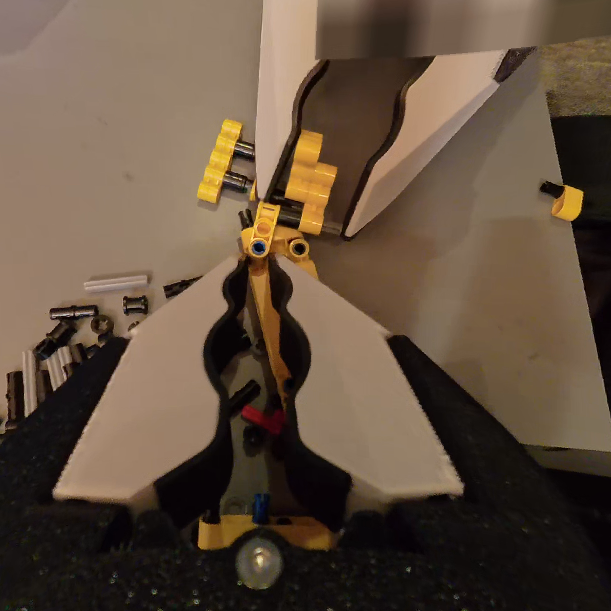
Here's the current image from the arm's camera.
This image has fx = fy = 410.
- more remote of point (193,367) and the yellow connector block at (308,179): The yellow connector block at (308,179).
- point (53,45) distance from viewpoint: 17.4 centimetres.
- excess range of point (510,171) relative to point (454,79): 7.3 centimetres.
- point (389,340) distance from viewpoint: 9.8 centimetres.
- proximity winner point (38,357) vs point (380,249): Point (38,357).
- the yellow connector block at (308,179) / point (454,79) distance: 5.4 centimetres.
